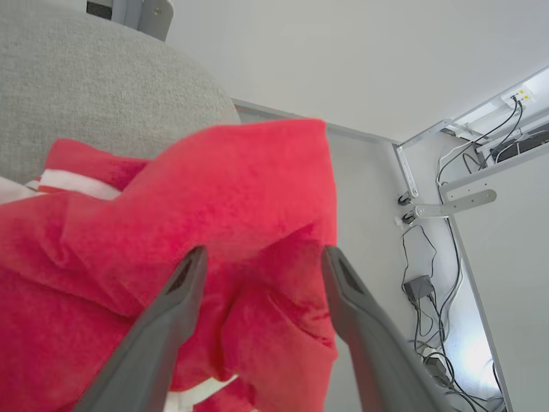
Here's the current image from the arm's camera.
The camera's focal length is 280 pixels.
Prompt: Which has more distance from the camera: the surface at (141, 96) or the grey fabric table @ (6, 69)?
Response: The more distant is the surface at (141, 96).

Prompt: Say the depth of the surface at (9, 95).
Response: 18.3 centimeters, roughly.

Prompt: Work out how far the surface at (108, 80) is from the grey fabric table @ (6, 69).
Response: Roughly 7.1 centimeters.

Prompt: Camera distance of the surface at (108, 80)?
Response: Approximately 23.6 centimeters.

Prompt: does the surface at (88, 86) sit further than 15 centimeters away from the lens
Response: Yes

